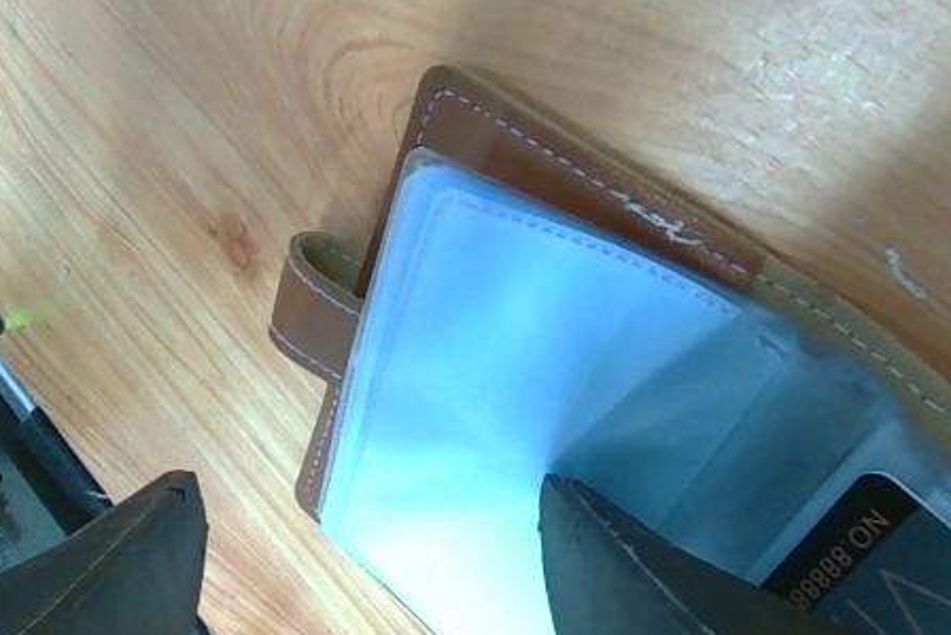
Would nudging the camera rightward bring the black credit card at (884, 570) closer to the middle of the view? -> yes
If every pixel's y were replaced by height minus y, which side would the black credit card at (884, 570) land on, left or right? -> right
